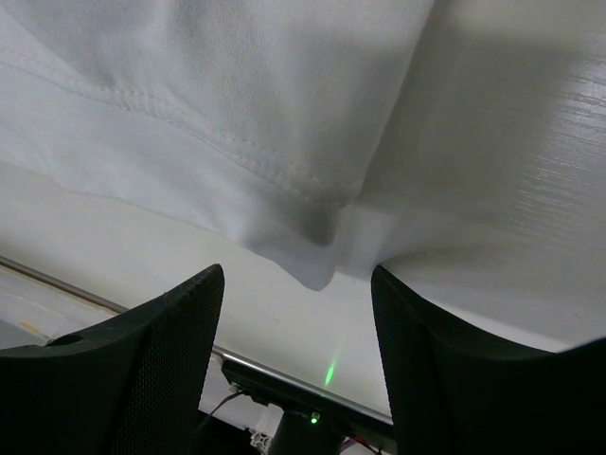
What left-right shift would put the TCP in line with the metal strip located at (22, 269) in cm? Answer in a sentence.
The side-to-side move that centers the gripper on the metal strip located at (22, 269) is 29.7 centimeters to the left.
Along the approach axis only, how far from the fingertips to the metal strip located at (22, 269) in cm? Answer in a sentence.
In the pointing direction, the distance still to close between the jaws and the metal strip located at (22, 269) is 12.8 centimeters.
